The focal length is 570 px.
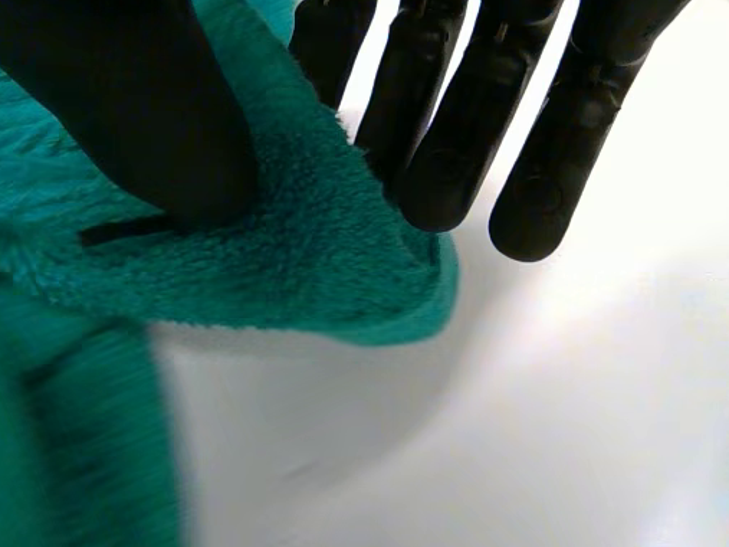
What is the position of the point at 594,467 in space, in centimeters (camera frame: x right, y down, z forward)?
(6.4, 5.4, 16.1)

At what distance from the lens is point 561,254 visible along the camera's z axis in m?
0.203

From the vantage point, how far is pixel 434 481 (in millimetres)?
140

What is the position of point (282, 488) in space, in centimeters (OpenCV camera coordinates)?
(-1.8, 4.7, 12.6)

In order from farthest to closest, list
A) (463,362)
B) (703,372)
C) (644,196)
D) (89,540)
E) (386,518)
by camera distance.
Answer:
(644,196)
(703,372)
(463,362)
(386,518)
(89,540)

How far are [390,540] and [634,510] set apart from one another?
0.074 m

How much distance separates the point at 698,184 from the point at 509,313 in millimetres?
153

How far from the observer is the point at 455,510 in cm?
13.9

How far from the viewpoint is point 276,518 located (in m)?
0.122

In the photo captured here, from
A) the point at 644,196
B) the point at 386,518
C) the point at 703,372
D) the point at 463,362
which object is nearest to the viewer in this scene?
the point at 386,518

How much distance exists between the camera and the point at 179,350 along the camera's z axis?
0.437 ft

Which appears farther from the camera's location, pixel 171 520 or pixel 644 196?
pixel 644 196

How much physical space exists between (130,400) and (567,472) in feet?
0.372

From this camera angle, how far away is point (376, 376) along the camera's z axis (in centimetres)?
14.9

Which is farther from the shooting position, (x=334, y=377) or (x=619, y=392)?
(x=619, y=392)

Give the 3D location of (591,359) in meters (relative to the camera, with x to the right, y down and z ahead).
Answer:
(0.072, 0.027, 0.182)

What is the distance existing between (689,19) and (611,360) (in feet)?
1.099

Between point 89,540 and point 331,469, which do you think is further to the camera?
point 331,469

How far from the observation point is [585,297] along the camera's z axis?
196mm

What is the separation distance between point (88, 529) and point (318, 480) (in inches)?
1.87

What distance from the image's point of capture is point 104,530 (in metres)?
0.111

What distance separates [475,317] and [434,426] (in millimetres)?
39

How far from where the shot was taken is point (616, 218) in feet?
0.746
